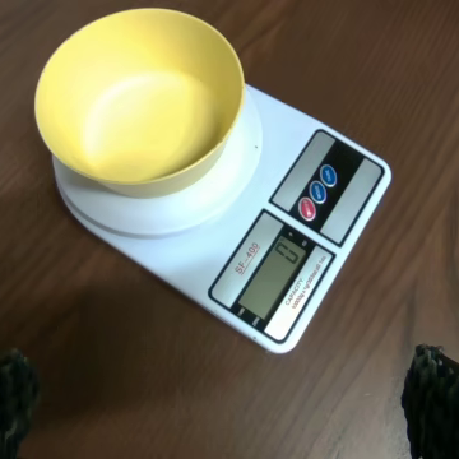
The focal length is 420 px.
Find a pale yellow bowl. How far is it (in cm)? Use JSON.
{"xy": [139, 89], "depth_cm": 28.0}
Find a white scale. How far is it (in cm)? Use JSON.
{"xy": [247, 237], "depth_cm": 26.4}
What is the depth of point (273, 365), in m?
0.257
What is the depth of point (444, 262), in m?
0.276
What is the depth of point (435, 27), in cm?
34.5
